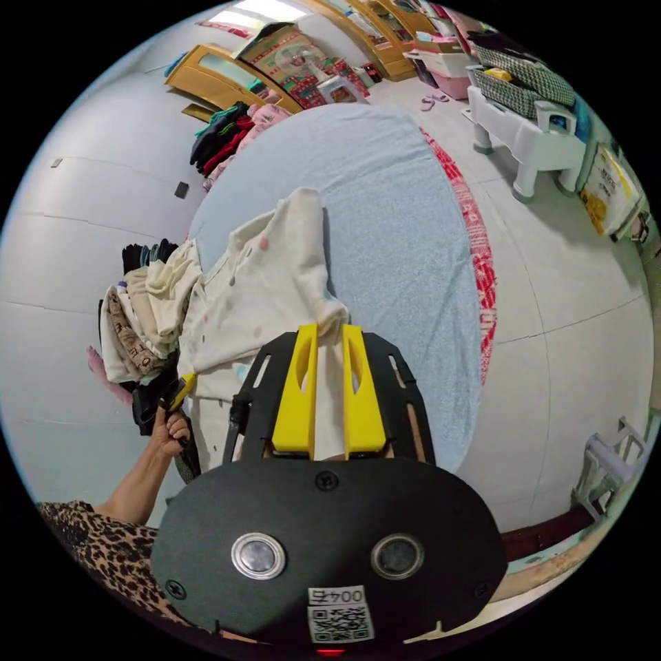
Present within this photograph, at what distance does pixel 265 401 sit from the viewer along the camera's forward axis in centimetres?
7.4

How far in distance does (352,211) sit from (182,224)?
138.7 cm

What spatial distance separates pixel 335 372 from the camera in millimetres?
178

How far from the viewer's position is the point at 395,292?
0.16 meters

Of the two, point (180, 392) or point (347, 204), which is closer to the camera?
point (347, 204)

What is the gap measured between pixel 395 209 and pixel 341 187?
8.7 cm

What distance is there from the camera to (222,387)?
30.1cm

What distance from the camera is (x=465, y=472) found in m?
0.11

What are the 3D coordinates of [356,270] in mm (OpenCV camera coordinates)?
(25, -66, 181)

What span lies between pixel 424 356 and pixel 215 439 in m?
0.43

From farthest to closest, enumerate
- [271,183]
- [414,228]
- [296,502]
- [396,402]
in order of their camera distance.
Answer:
1. [271,183]
2. [414,228]
3. [396,402]
4. [296,502]

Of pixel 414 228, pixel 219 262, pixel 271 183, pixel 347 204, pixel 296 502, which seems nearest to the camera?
pixel 296 502

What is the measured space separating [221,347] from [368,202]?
310 mm

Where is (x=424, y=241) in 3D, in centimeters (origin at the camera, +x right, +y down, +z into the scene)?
(8.2, -8.4, 14.5)

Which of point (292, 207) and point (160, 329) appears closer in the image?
point (292, 207)

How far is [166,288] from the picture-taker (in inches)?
18.34

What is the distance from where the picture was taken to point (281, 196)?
0.27 m

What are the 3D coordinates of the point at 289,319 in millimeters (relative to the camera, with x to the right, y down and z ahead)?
(-46, -20, 209)

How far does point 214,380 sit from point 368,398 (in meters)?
0.35

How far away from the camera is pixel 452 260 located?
132mm

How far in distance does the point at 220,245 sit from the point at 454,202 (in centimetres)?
47.0

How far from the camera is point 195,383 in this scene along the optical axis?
1.276 feet

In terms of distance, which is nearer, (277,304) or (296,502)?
(296,502)
